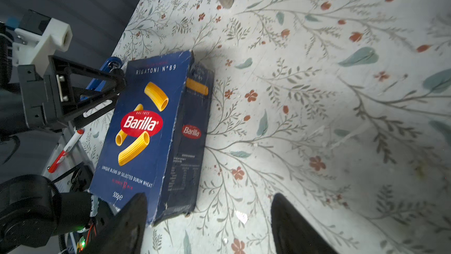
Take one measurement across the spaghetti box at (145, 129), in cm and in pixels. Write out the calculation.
Physical size ≈ 15.2 cm
Edge pixels: (111, 119), (204, 148)
Size in the image = √((204 - 111)² + (148 - 119)²) = 97 px
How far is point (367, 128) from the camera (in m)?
0.169
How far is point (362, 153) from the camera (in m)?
0.165
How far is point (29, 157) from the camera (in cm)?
51.1
